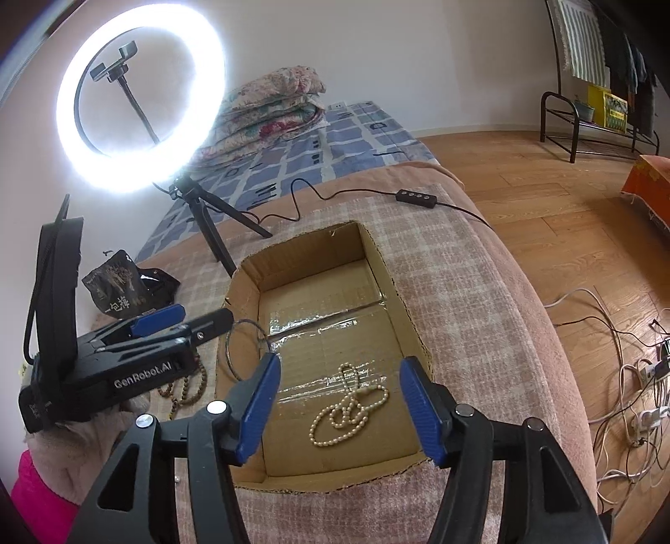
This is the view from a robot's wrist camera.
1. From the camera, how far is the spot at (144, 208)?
approximately 31.2 inches
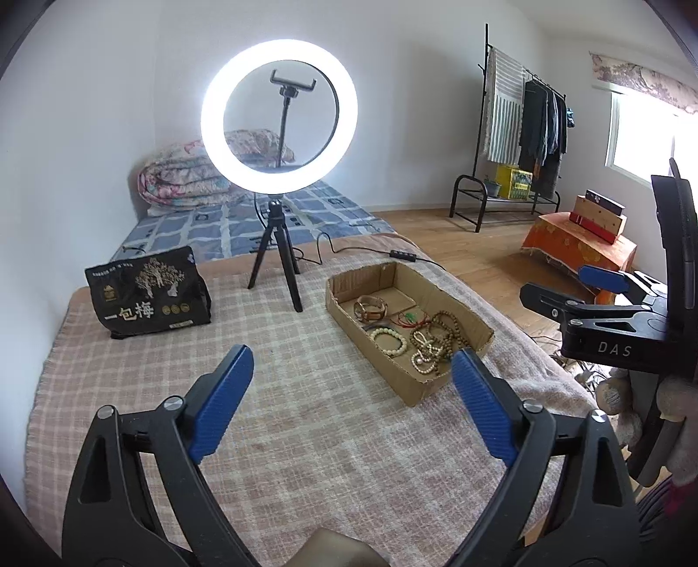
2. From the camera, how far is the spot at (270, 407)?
approximately 12.3 inches
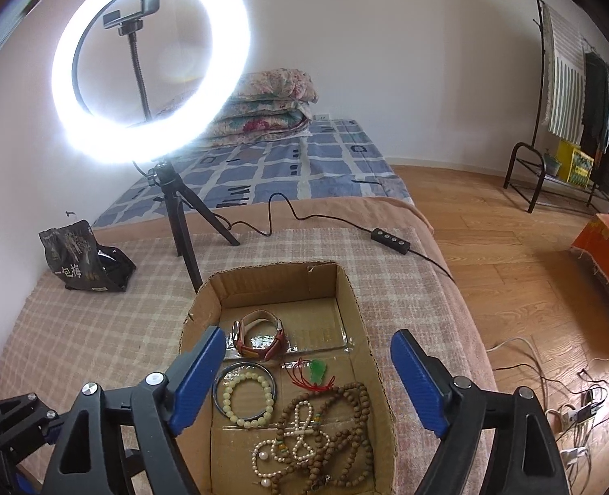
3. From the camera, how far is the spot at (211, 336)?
approximately 4.0 inches
